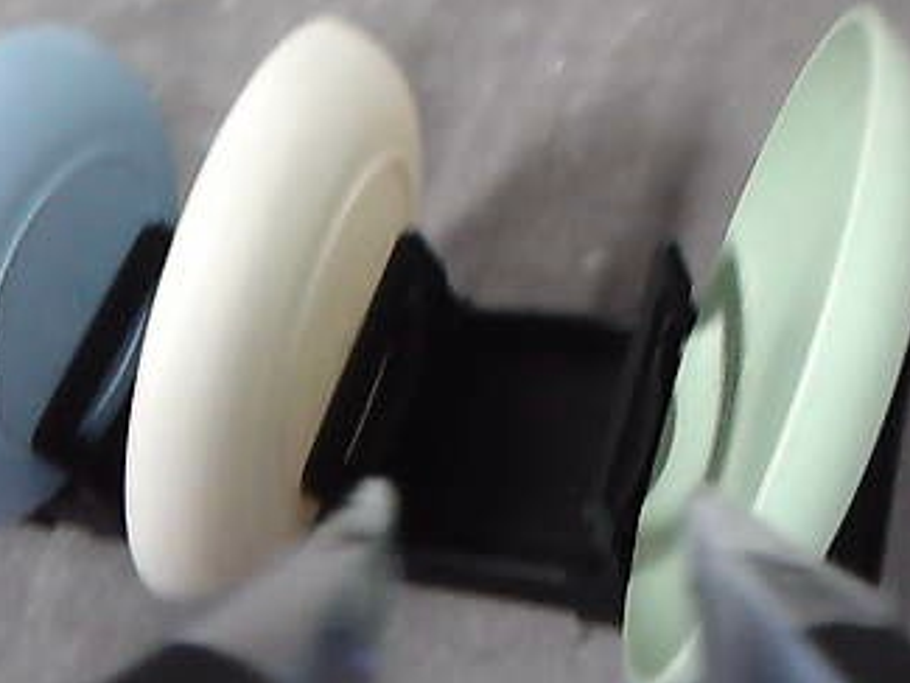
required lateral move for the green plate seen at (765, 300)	right
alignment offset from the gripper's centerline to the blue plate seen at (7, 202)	left: 165 mm, down: 46 mm
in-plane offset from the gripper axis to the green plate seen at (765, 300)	right: 77 mm, down: 90 mm
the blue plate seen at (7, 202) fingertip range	310 mm
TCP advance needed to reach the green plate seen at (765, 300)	285 mm
